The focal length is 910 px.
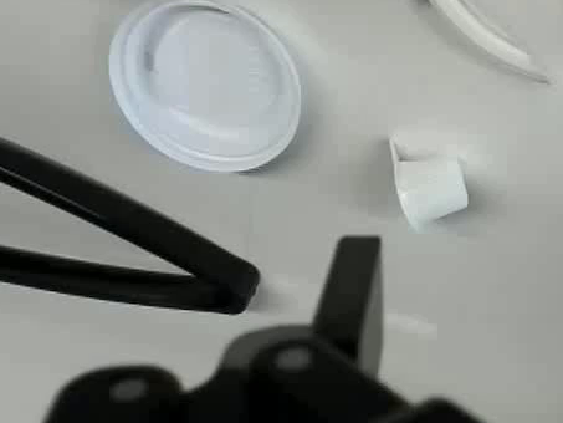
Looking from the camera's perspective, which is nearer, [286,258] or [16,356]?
[286,258]

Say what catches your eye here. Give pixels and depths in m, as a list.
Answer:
- counter (547, 258): 0.456 m

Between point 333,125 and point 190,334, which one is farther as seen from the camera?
point 190,334

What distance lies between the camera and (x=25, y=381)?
2.143ft

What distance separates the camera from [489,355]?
508mm

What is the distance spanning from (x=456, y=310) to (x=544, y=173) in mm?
105

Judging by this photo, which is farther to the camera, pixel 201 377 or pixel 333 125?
pixel 201 377

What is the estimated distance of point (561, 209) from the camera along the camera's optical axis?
1.431 feet

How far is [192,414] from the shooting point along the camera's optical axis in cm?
11.6

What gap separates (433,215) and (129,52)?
16.5 centimetres

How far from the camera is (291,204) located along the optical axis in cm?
49.0

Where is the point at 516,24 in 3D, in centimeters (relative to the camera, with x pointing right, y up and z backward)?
(10.0, 8.0, -37.8)

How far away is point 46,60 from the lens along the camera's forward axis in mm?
487

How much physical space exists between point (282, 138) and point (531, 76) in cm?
12.9

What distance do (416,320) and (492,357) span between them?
0.159 ft

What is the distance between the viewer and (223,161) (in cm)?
47.5

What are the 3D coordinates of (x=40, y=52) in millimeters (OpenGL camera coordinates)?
(-117, 80, -485)

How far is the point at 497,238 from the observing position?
0.459 meters
